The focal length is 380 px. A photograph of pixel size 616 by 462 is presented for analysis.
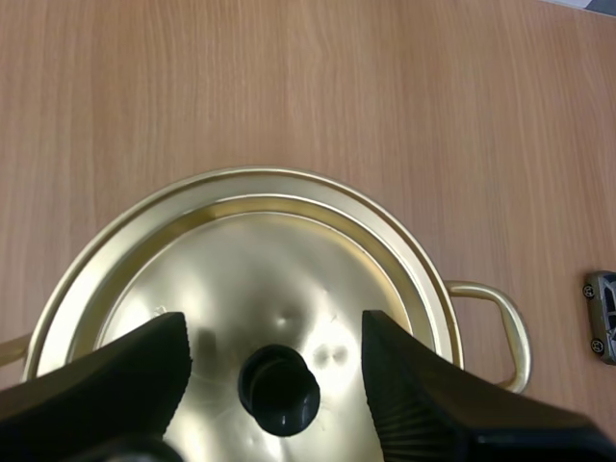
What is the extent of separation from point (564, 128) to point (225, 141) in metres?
0.275

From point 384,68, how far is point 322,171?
3.77 inches

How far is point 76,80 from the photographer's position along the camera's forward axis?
212 millimetres

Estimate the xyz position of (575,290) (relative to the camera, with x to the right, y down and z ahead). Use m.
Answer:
(0.197, 0.045, 0.280)

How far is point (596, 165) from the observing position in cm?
31.0

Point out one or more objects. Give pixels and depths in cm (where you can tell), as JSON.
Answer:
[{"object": "lid", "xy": [290, 270]}, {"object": "gold pot", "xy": [438, 290], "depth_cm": 16.6}]

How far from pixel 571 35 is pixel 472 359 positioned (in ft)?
0.986

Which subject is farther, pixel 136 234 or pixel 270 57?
pixel 270 57

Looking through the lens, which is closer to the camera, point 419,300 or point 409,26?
point 419,300

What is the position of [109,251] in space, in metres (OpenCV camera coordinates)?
(-0.076, 0.008, 0.137)

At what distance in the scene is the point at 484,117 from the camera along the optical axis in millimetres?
287

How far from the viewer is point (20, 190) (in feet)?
0.640

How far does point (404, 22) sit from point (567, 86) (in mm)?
156

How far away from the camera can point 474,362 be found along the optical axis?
0.247 metres

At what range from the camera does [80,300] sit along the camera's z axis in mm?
134

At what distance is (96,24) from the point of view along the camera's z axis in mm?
220

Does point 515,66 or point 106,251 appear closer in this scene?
point 106,251

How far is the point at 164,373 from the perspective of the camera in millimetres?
102
